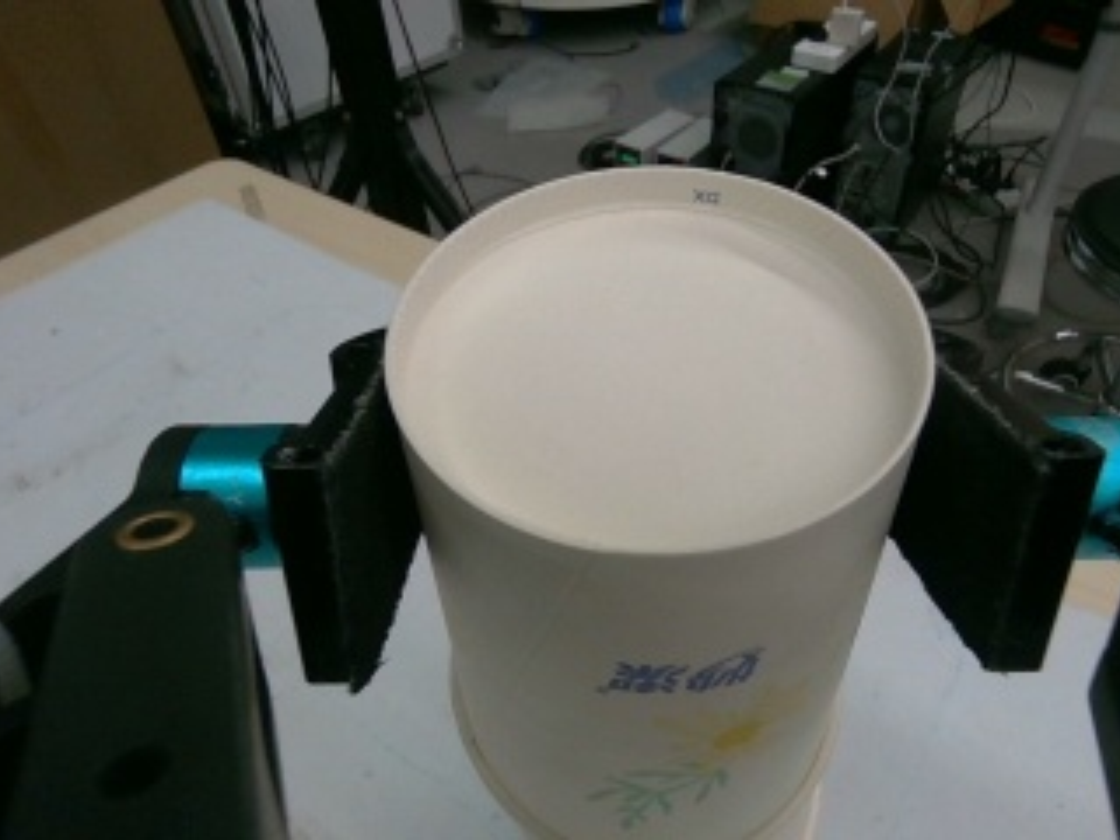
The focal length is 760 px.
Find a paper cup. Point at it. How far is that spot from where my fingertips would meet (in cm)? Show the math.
Where the fingertips would meet: at (647, 463), depth ~ 11.2 cm
Paper cup: at (663, 348), depth ~ 9.1 cm
Forward = object depth - fingertip depth = 9.1 - 11.2 = -2.1 cm
Right of the fingertips ~ 0.0 cm
Down from the fingertips ~ -1.5 cm
Total distance = sqrt(forward**2 + right**2 + down**2) = sqrt((-2.1)**2 + 0.0**2 + (-1.5)**2) = 2.6 cm
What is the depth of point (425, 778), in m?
0.271
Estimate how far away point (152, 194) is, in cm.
61.7
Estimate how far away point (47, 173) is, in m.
1.592
